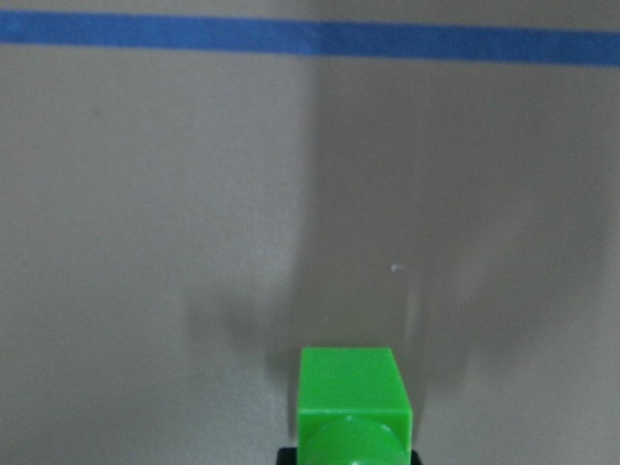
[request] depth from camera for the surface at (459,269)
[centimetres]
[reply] Somewhere near 15.3 cm.
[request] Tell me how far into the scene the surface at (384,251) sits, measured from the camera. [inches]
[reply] The camera is 6.0 in from the surface at (384,251).
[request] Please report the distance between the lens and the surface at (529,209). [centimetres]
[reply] Estimated at 14.9 cm.
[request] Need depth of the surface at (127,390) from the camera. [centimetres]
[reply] Looks like 16.7 cm.
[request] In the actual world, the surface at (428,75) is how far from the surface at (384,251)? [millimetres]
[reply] The distance is about 59 mm.
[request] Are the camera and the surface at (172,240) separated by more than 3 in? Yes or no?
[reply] yes
